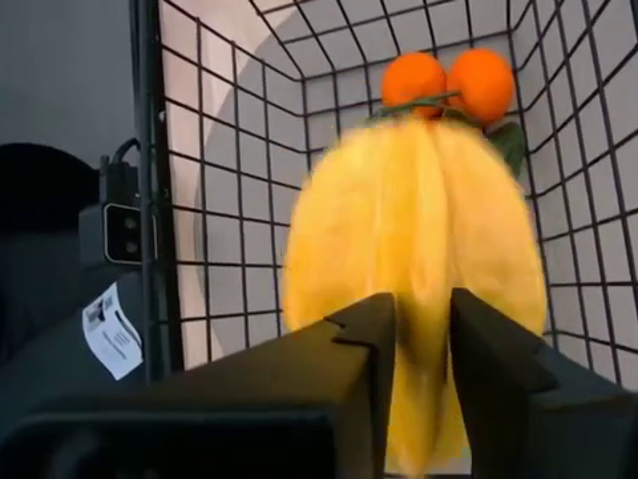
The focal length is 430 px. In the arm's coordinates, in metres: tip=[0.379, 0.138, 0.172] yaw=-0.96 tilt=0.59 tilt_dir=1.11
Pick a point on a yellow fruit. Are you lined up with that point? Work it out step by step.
Yellow fruit: at (412, 300)
Going straight down, the gripper lands at: (418, 312)
Offset right in the picture ≈ 0.001 m
Offset up in the picture ≈ 0.004 m
Picture right, in the arm's axes = (cos(yaw), sin(yaw)) = (cos(-0.96), sin(-0.96)) = (0.574, -0.819)
Picture up, in the arm's axes = (-sin(yaw), cos(yaw)) = (0.819, 0.574)
Move = offset right × picture right + offset up × picture up = 0.001 × (0.574, -0.819) + 0.004 × (0.819, 0.574) = (0.004, 0.001) m
New position = tip + move = (0.379, 0.138) + (0.004, 0.001) = (0.383, 0.139) m
Distance to move = √(0.004² + 0.001²) = 0.004 m
Lined up (within 0.02 m)? 0.004 < 0.02, so yes
